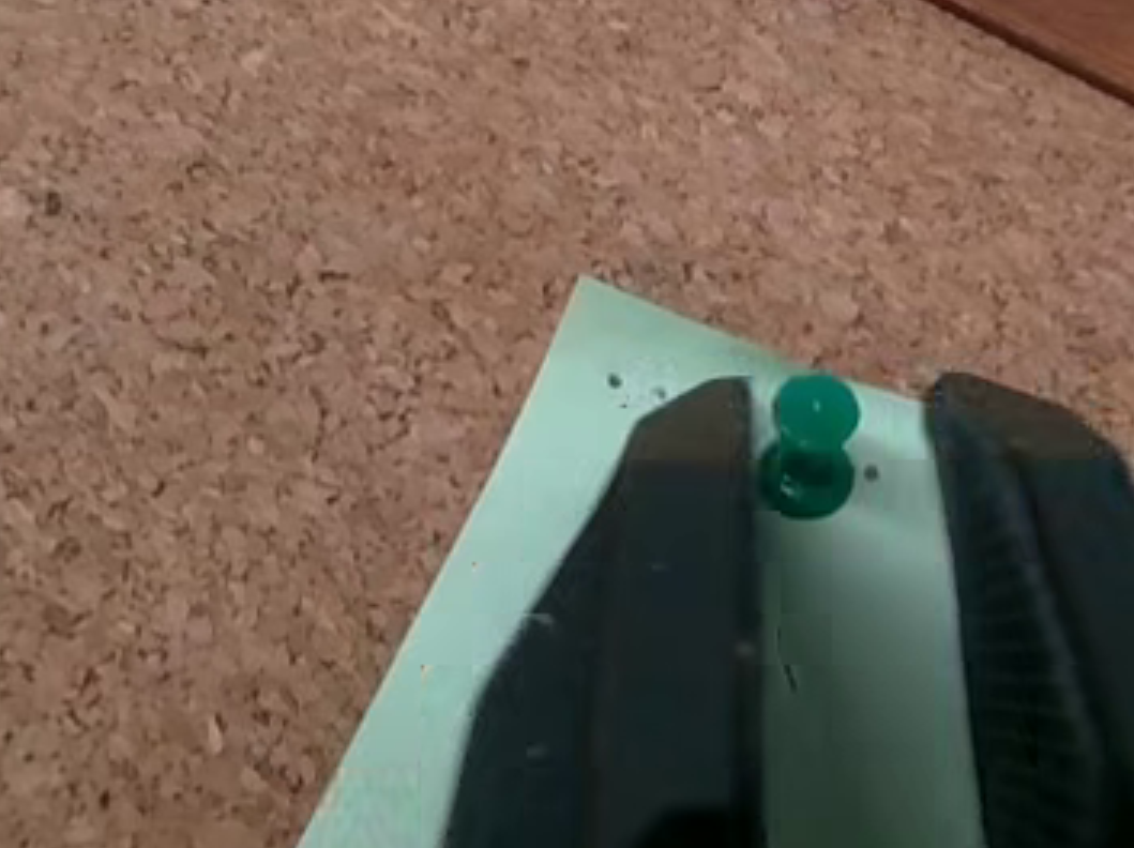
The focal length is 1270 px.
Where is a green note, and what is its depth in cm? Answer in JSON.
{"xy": [872, 772], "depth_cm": 9.2}
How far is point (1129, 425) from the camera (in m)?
0.11
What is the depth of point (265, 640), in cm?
9.5
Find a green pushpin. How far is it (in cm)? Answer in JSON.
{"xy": [817, 438], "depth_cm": 9.9}
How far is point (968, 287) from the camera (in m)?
0.12
